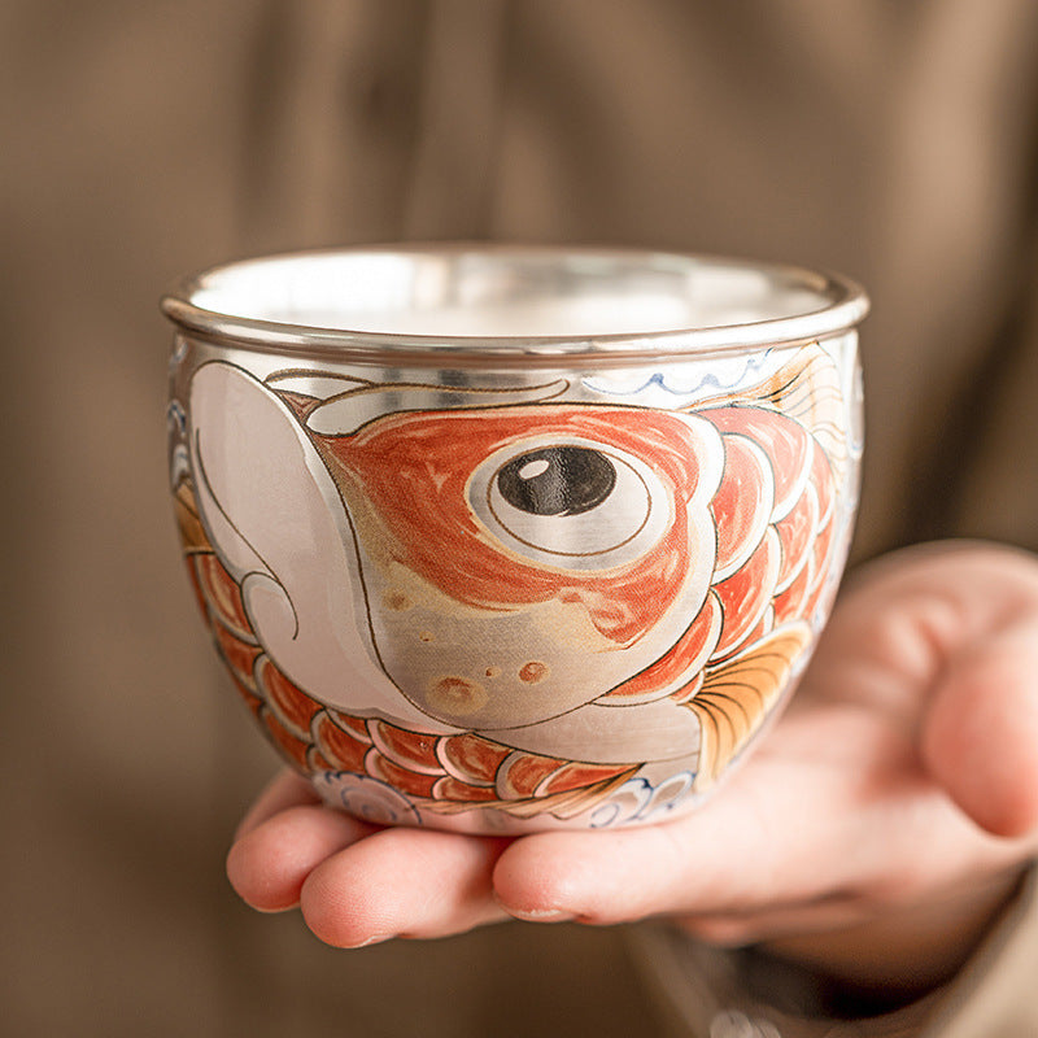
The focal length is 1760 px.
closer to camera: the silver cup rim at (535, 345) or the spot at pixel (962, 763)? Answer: the silver cup rim at (535, 345)
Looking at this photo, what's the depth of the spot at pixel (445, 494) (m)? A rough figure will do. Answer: 0.20 metres
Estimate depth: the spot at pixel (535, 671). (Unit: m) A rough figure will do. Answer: 0.21 metres
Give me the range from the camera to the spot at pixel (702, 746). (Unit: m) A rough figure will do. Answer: 0.23 metres
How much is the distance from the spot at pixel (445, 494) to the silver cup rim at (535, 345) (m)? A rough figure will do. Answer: 0.02 metres
